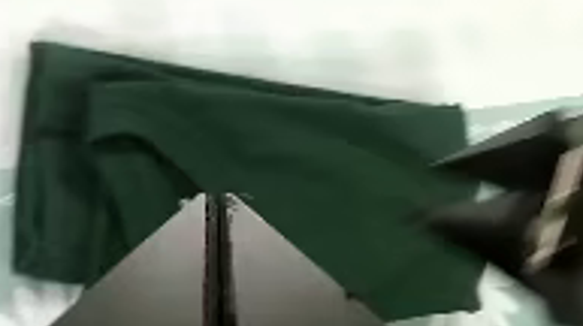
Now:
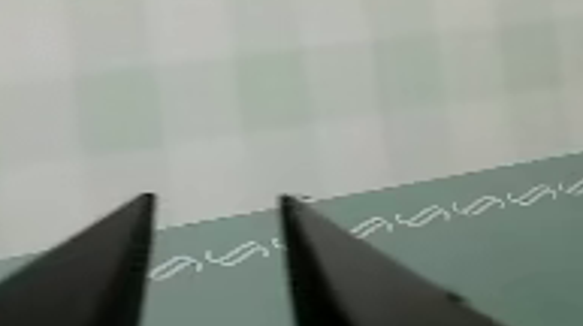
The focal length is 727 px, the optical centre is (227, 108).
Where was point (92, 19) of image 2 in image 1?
out of view
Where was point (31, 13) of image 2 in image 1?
out of view
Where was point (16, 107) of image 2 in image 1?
out of view
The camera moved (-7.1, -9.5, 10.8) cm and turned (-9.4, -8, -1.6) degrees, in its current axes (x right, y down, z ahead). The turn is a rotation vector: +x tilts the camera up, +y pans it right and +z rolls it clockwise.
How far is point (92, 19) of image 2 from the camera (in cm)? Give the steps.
Match in image 1: out of view, so can't triangulate
Depth by eye: about 33.7 cm
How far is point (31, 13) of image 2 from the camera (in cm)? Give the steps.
Match in image 1: out of view, so can't triangulate
Depth by eye: about 32.9 cm
